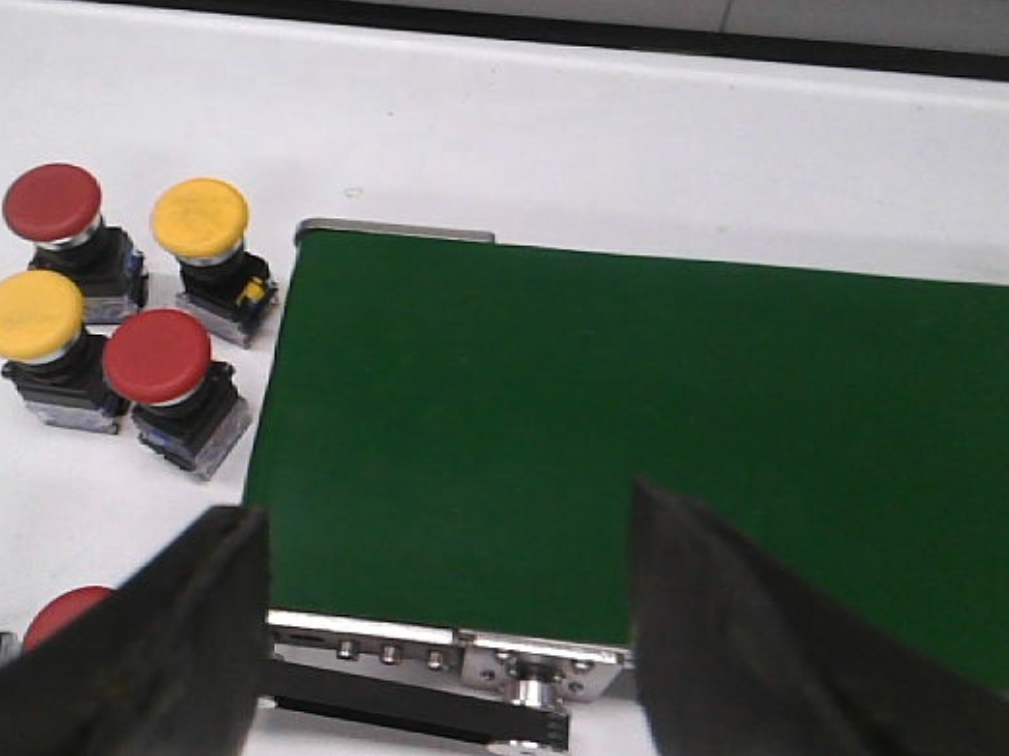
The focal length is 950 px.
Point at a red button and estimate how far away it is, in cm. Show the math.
Location: (53, 200)
Opposite edges: (4, 203), (99, 203)
Size in the image = 99 - 4 = 95 px
Actual size ≈ 3.6 cm
Depth = focal length * actual size / size in the image = 950 * 3.6 / 95 = 36.0 cm
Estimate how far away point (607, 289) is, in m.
0.360
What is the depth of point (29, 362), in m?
0.354
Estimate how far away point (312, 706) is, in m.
0.310
